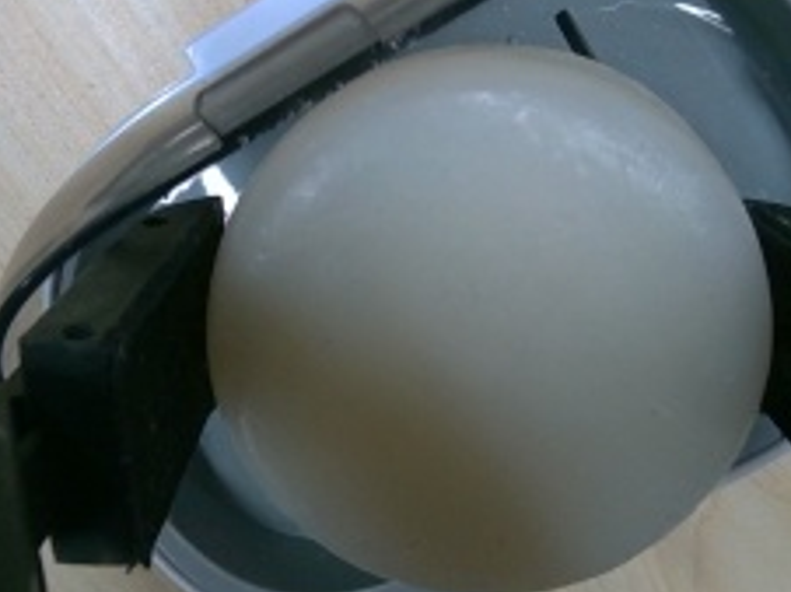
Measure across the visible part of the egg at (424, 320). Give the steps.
True size ~ 6.1 cm
Edges: (211, 320), (771, 320)
Apparent size = 771 - 211 = 560 px
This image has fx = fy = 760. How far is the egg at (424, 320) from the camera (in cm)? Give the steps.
Distance = focal length * true size / apparent size = 760 * 6.1 / 560 = 8.3 cm
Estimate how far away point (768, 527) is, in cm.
17.3
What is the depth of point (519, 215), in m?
0.076
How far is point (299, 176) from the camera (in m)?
0.078
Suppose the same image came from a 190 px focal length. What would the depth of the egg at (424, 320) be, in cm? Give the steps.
Distance = focal length * true size / apparent size = 190 * 6.1 / 560 = 2.1 cm
